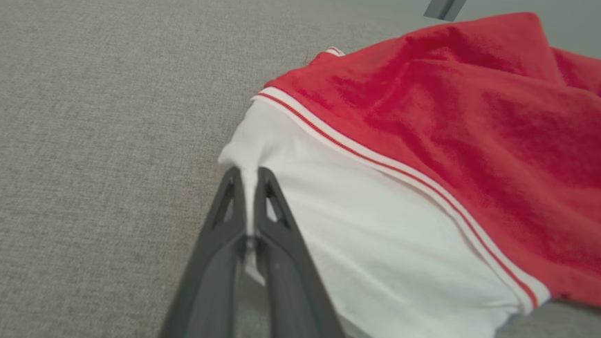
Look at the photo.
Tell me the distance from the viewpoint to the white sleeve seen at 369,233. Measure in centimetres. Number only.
14.9
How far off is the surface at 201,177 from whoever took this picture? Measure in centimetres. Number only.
16.0
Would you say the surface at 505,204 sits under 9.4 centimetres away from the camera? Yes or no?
no
